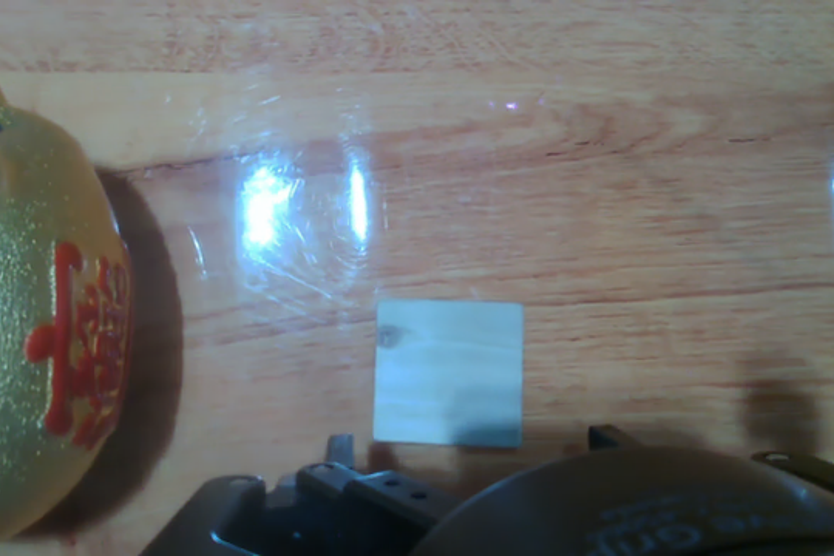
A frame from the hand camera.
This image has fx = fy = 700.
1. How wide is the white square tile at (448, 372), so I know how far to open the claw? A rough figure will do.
Somewhere near 49 mm.
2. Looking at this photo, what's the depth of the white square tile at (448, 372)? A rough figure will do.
It's 239 mm away.
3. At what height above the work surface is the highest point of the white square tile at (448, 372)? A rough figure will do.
Its top is 48 mm up.
